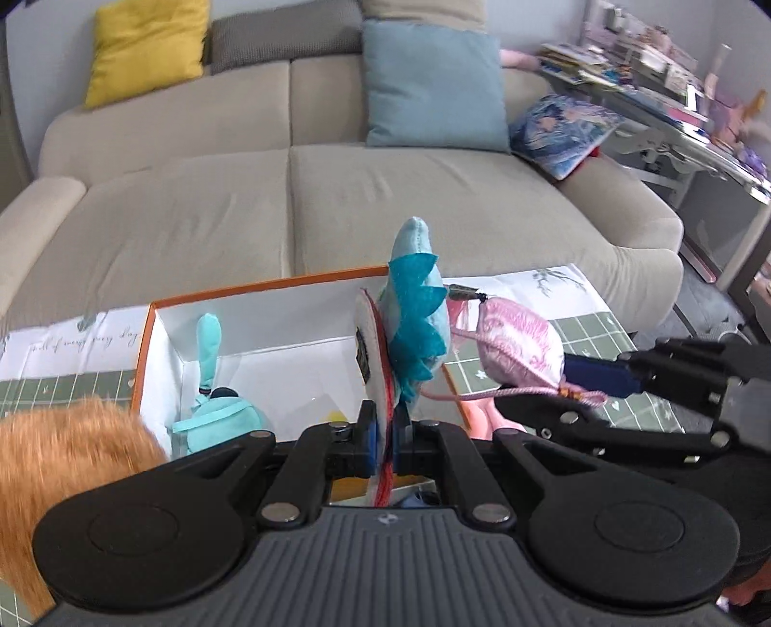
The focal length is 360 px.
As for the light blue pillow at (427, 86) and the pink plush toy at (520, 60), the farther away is the pink plush toy.
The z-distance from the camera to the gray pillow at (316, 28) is 788 millimeters.
